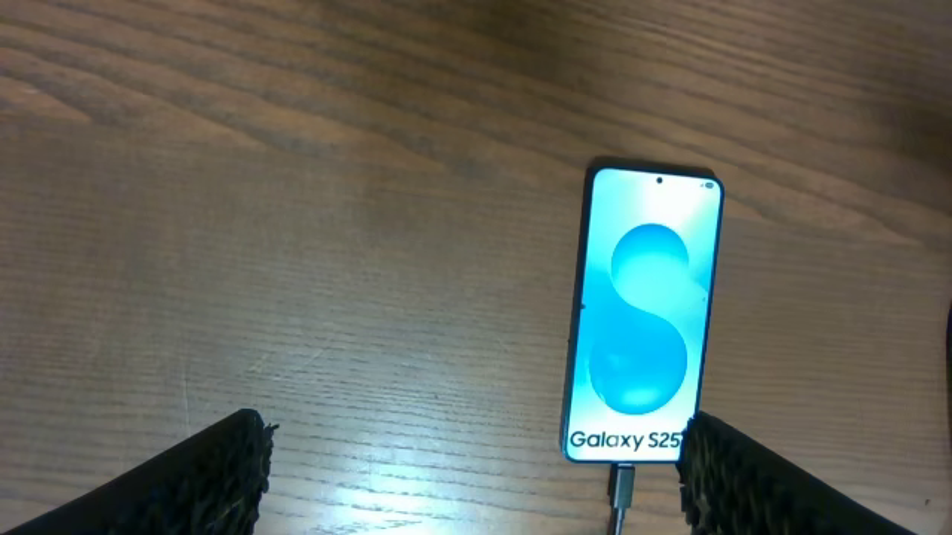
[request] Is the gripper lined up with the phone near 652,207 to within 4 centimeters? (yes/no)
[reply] No.
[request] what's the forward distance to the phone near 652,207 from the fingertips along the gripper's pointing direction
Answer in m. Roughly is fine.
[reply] 0.17
